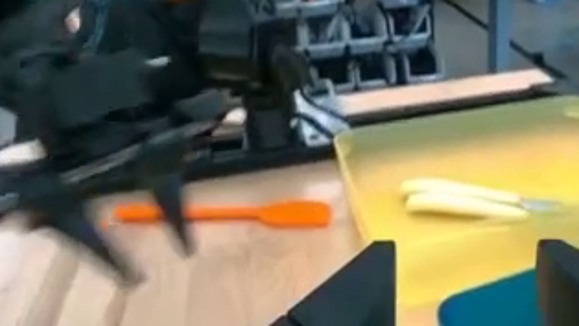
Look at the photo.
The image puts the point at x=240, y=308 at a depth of 0.46 metres.
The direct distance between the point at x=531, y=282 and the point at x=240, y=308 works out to 0.22 metres.
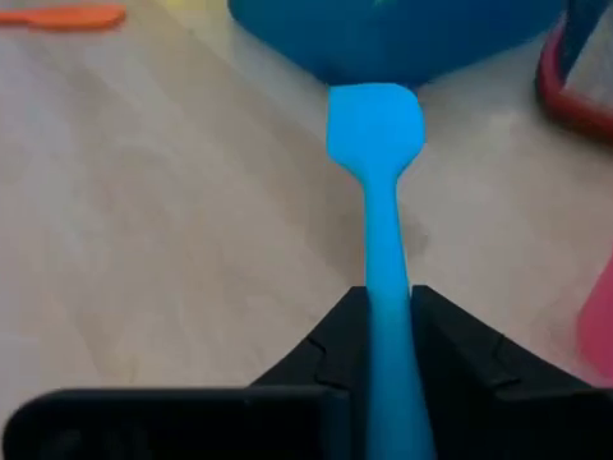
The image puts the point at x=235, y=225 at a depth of 0.23 metres.
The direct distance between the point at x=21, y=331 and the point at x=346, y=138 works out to 0.16 metres.
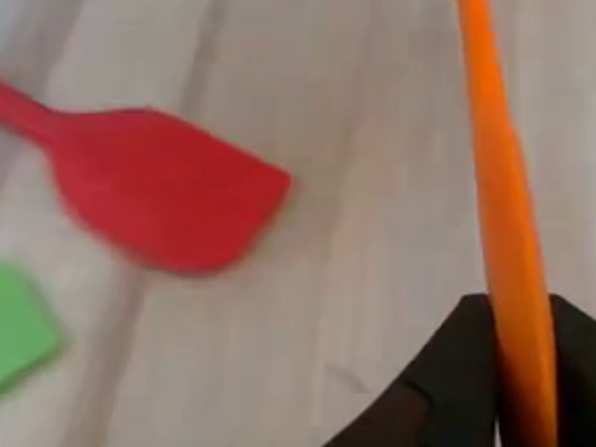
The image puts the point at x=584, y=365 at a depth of 0.07 metres.
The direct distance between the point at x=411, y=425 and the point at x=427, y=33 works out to 0.16 metres.
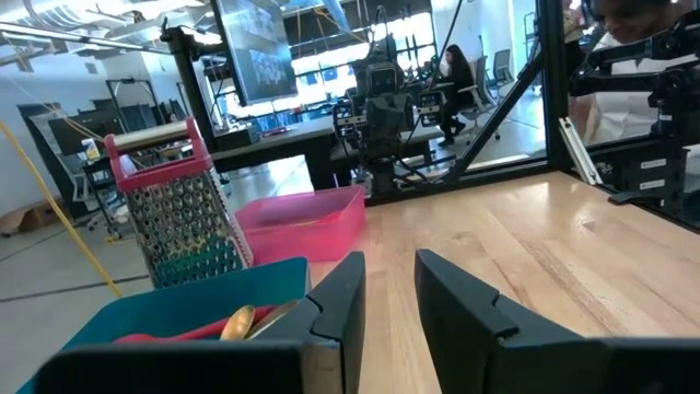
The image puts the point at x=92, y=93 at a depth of 4.67 metres.
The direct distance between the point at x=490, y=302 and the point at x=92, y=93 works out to 5.96 metres.
